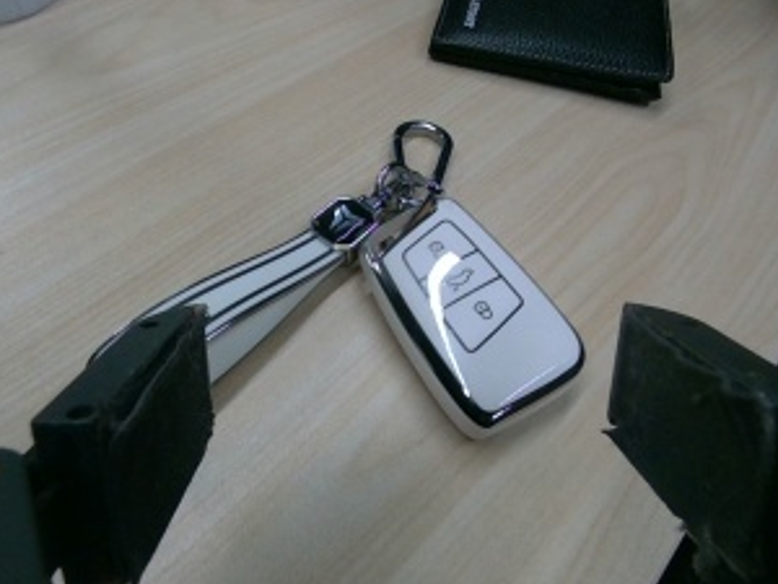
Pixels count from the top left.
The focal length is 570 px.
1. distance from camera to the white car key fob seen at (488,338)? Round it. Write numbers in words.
Fourteen centimetres.
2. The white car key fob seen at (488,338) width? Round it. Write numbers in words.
Four centimetres.
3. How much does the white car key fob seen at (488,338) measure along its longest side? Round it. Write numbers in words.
Six centimetres.
